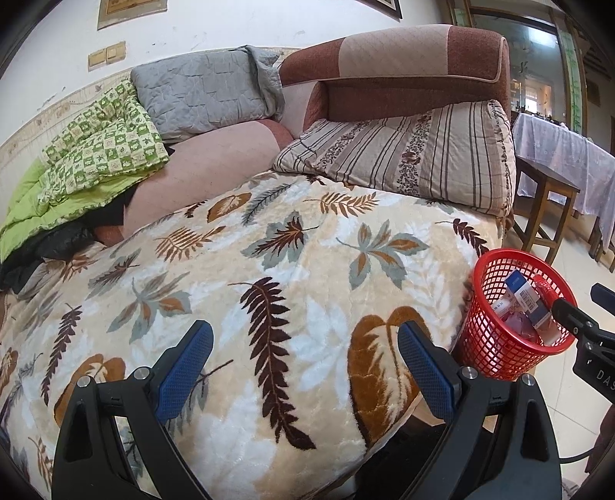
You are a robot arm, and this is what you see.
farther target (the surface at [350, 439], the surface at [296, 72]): The surface at [296, 72]
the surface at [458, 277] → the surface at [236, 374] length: 12.3 in
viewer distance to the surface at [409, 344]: 3.8 in
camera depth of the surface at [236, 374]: 8.1 in
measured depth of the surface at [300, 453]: 5.8 in
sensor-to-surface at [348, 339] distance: 9.1 in
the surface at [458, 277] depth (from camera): 11.4 in
